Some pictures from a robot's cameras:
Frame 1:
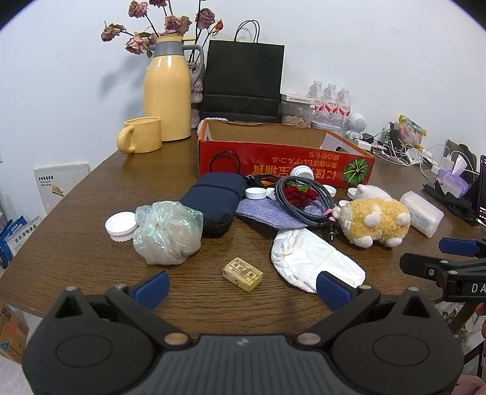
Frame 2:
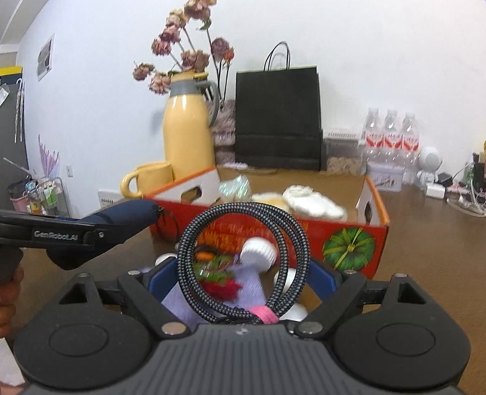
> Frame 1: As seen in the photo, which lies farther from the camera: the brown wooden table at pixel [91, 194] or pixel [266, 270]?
brown wooden table at pixel [91, 194]
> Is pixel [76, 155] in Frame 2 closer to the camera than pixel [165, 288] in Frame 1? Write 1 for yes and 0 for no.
0
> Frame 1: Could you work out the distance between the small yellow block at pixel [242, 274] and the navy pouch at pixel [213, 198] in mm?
108
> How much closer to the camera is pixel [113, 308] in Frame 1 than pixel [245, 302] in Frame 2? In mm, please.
129
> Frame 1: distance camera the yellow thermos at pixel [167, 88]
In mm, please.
494
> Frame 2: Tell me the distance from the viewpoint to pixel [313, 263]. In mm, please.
119
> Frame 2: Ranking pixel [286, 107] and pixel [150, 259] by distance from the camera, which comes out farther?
pixel [286, 107]
